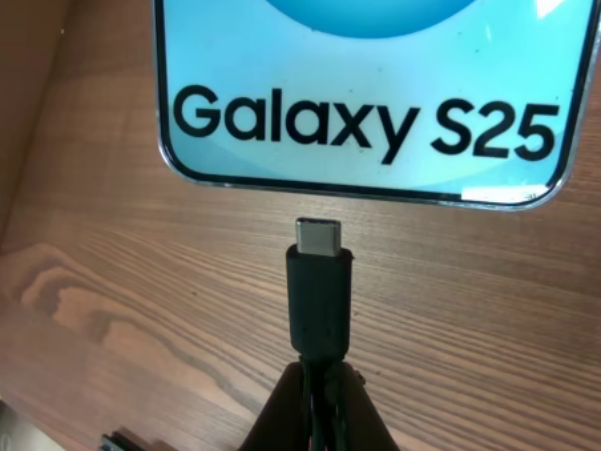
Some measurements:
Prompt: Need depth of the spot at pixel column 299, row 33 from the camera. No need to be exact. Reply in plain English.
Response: It's 7 cm away.

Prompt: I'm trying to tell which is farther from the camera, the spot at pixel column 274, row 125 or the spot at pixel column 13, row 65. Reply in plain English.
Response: The spot at pixel column 13, row 65, I'd say.

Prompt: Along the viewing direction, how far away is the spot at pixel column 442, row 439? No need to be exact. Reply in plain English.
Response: 33 cm from the camera.

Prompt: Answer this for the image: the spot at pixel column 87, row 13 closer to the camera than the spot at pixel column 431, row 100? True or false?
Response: False.

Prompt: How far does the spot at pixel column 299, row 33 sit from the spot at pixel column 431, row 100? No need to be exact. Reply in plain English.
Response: Estimated: 2 cm.

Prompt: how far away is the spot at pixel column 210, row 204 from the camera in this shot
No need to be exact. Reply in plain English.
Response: Around 51 cm.

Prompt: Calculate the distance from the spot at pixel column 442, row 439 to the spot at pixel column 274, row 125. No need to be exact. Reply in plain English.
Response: Estimated: 33 cm.

